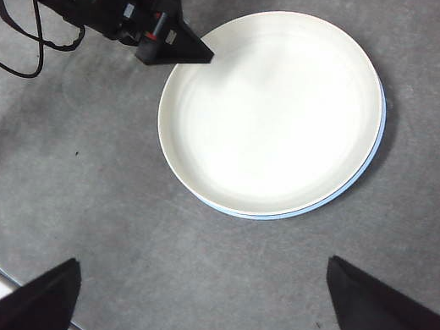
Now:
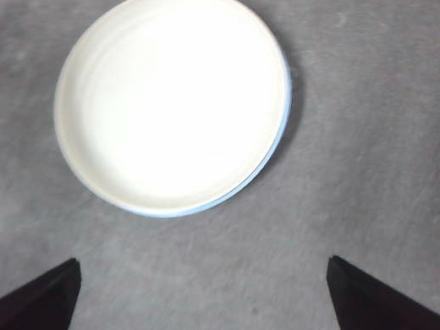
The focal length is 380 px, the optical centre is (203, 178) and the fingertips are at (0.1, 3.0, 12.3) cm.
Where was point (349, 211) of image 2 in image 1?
[431, 247]
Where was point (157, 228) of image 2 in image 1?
[232, 229]
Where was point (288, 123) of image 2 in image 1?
[377, 150]
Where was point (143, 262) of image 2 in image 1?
[213, 258]
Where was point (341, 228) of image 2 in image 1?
[420, 262]
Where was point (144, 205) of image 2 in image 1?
[224, 203]
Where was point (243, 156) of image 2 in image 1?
[326, 175]
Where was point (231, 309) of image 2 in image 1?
[294, 318]
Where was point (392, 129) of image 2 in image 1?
out of view
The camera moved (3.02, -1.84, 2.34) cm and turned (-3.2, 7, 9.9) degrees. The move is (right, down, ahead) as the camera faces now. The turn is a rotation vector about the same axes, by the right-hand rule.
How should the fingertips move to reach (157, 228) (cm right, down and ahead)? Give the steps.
Same point in image 1: (232, 229)
Lens distortion: small
Without the rotation = (232, 229) rotated by (3.2, -7, -9.9) degrees = (192, 206)
Parallax in x = 192 - 157 = 35 px
Pixels from centre = 192 - 203 = -11 px
Depth = (focal length × move right - pixels from centre × move ahead) / parallax = (380 × 3.02 - (-11) × 2.34) / 35 = (1147.6 - (-25.74)) / 35 = 1173.34 / 35 = 33.5 cm
Right of the camera = (x - centre x) × depth / focal length = (157 - 203) × 33.5 / 380 = -4.1 cm
Down from the camera = (y - centre y) × depth / focal length = (228 - 178) × 33.5 / 380 = 4.4 cm
Offset = (right, down, depth) - fingertips = (-4.1, 4.4, 33.5) - (0.1, 3.0, 12.3) = (-4.2, 1.4, 21.2) cm
Between the fingers? no
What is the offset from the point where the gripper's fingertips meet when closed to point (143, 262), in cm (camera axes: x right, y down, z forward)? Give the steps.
Same point in image 1: (213, 258)
Lens distortion: small
Without the rotation = (213, 258) rotated by (3.2, -7, -9.9) degrees = (179, 237)
Parallax in x = 179 - 143 = 36 px
Pixels from centre = 179 - 203 = -24 px
Depth = (focal length × move right - pixels from centre × move ahead) / parallax = (380 × 3.02 - (-24) × 2.34) / 36 = (1147.6 - (-56.16)) / 36 = 1203.76 / 36 = 33.4 cm
Right of the camera = (x - centre x) × depth / focal length = (143 - 203) × 33.4 / 380 = -5.3 cm
Down from the camera = (y - centre y) × depth / focal length = (262 - 178) × 33.4 / 380 = 7.4 cm
Offset = (right, down, depth) - fingertips = (-5.3, 7.4, 33.4) - (0.1, 3.0, 12.3) = (-5.4, 4.4, 21.1) cm
Between the fingers? no
